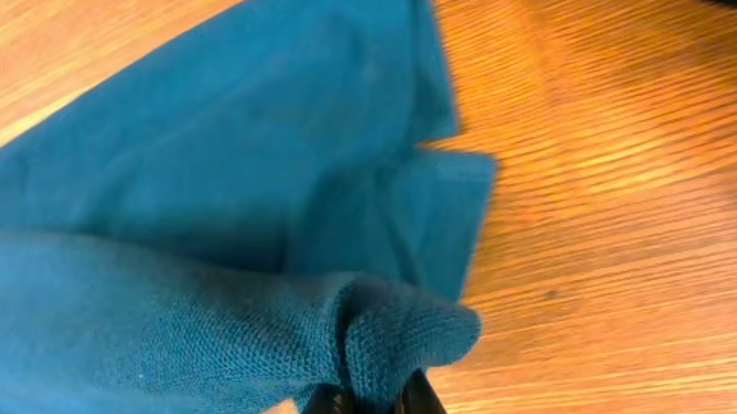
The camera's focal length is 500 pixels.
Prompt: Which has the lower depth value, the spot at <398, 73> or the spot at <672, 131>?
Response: spot at <672, 131>

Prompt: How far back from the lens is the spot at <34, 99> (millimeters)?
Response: 313

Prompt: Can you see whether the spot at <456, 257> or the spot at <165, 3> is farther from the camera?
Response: spot at <165, 3>

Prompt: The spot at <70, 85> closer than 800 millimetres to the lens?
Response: Yes.

